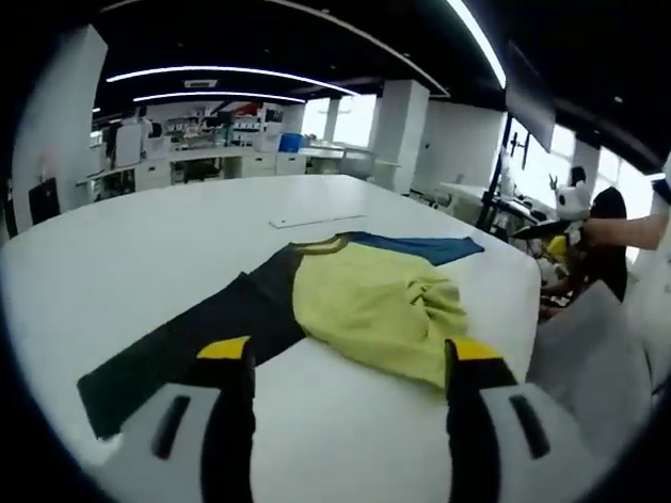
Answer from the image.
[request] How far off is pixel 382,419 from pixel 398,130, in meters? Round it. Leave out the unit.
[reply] 4.75
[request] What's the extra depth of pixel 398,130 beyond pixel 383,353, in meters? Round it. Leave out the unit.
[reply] 3.72
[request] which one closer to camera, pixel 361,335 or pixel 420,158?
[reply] pixel 361,335
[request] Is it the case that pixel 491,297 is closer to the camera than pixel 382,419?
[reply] No.
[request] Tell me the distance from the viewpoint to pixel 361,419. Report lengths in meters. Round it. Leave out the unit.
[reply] 0.17
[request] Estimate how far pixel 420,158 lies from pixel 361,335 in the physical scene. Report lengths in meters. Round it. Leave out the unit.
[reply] 5.60
